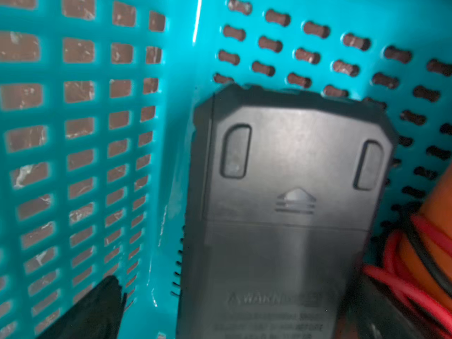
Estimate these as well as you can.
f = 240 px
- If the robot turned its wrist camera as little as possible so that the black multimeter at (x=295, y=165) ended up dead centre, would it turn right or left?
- right
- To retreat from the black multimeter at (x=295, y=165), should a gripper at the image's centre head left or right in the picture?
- left
